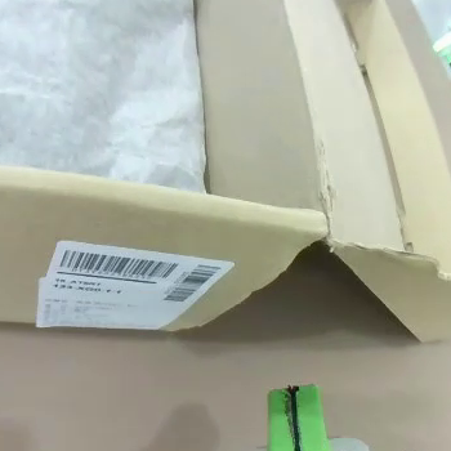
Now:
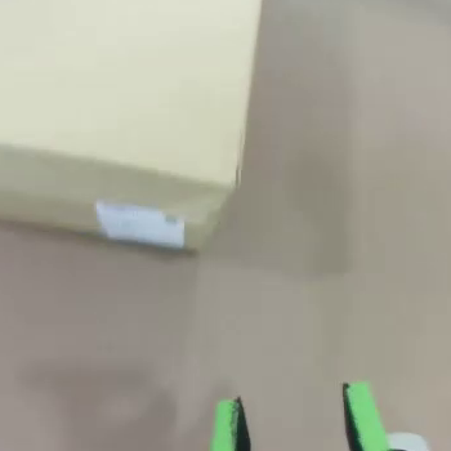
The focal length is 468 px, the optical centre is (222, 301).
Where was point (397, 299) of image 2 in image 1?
[404, 353]
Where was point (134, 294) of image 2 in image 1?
[85, 413]
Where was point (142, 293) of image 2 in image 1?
[96, 409]
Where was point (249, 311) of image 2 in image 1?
[250, 407]
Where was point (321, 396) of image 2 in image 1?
out of view
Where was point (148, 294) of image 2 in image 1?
[106, 409]
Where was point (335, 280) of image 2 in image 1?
[340, 343]
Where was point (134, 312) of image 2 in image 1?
[90, 441]
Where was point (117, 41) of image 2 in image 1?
out of view
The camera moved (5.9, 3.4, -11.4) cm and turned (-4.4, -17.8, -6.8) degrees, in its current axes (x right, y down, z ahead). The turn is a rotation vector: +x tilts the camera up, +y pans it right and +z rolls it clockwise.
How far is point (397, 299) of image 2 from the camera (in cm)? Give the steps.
In image 1: (404, 353)
Lens distortion: too large to triangulate
Estimated depth: about 35.6 cm
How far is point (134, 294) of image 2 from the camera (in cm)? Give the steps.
In image 1: (85, 413)
Lens distortion: too large to triangulate
Estimated depth: about 31.8 cm
